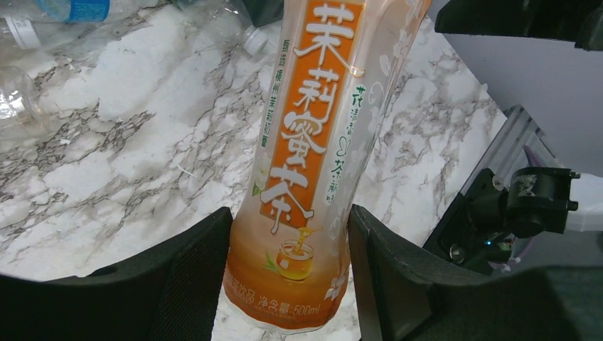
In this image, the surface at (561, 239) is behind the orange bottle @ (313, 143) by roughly 0.488 m.
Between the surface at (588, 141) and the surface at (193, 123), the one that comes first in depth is the surface at (193, 123).
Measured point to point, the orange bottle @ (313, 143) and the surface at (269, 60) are 0.364 m apart.
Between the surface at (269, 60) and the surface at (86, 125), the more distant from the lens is the surface at (269, 60).
